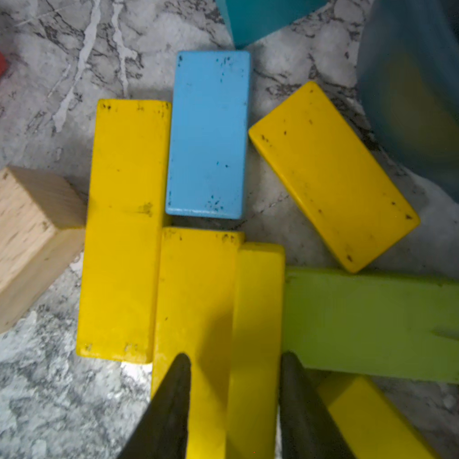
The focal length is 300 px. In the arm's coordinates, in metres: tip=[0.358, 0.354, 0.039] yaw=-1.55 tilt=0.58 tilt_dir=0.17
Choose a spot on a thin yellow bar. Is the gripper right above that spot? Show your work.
Thin yellow bar: at (255, 313)
Spot straight below the gripper: (236, 373)
Offset right in the picture ≈ 0.006 m
Offset up in the picture ≈ 0.018 m
Picture right, in the arm's axes = (cos(yaw), sin(yaw)) = (cos(-1.55), sin(-1.55)) = (0.021, -1.000)
Picture up, in the arm's axes = (-sin(yaw), cos(yaw)) = (1.000, 0.021)
Move = offset right × picture right + offset up × picture up = 0.006 × (0.021, -1.000) + 0.018 × (1.000, 0.021) = (0.018, -0.006) m
Target = tip + move = (0.358, 0.354) + (0.018, -0.006) = (0.376, 0.348) m
Distance to move = √(0.018² + (-0.006)²) = 0.019 m
Lined up (within 0.02 m)? 0.019 < 0.02, so yes
